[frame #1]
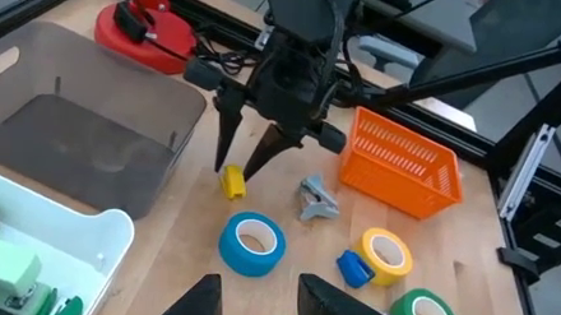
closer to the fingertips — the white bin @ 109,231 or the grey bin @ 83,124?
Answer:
white bin
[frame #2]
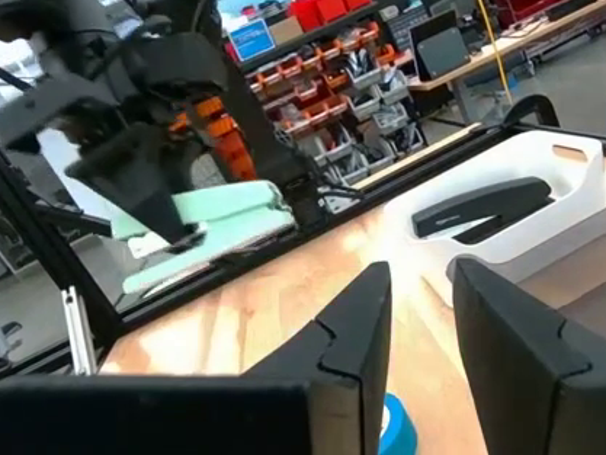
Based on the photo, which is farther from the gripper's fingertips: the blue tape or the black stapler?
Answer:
black stapler
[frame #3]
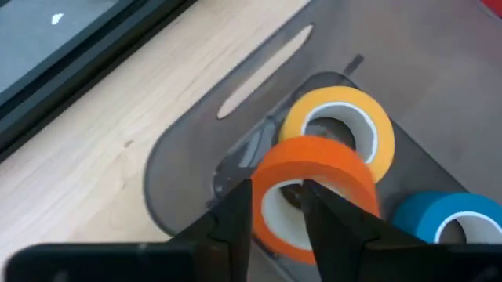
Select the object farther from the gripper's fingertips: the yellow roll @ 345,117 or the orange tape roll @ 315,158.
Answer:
yellow roll
